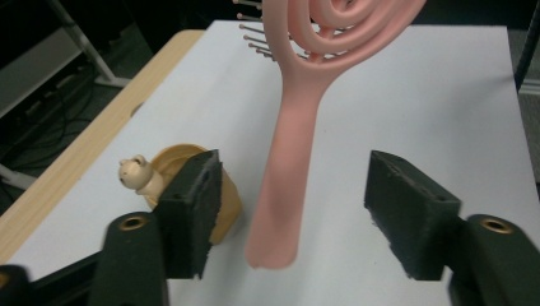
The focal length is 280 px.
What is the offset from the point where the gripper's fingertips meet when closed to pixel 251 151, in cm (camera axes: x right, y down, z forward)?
(-3.3, -1.0, 23.1)

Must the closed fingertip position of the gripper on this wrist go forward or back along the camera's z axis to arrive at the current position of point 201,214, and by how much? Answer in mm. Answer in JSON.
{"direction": "back", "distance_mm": 37}

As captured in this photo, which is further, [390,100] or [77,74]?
[77,74]

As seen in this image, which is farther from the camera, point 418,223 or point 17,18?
point 17,18

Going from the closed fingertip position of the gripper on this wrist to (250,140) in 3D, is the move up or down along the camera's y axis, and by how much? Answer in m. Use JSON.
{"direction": "up", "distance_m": 0.023}

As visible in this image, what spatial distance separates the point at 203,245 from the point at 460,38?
0.491 m

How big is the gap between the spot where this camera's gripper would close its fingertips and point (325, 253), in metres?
0.171

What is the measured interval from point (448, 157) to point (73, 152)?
520mm

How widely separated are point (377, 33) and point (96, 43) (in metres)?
2.241

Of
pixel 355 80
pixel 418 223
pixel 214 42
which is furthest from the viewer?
pixel 214 42

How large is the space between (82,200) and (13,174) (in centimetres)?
140.4

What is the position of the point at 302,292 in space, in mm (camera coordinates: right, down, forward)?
(28, 121, 239)

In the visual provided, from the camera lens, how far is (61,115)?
1.646m

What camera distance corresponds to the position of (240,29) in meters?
0.530

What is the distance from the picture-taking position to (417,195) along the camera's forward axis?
7.3 centimetres

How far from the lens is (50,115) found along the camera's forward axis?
166.2 cm

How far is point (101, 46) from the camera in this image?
198.4cm

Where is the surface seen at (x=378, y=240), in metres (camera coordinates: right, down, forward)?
(0.101, 0.081, 0.256)

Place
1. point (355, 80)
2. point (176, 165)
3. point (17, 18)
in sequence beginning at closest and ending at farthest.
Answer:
point (176, 165) < point (355, 80) < point (17, 18)

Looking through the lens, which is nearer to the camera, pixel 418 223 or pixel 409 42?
pixel 418 223

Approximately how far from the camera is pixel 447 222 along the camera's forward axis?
6.9 centimetres

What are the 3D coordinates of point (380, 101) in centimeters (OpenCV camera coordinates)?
(14.4, -6.8, 36.1)

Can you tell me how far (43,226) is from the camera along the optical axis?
326mm

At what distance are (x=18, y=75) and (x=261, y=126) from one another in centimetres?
161.9

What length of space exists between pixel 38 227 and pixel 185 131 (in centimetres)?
20.5

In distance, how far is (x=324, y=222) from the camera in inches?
10.80

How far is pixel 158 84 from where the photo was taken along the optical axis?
1.657 ft
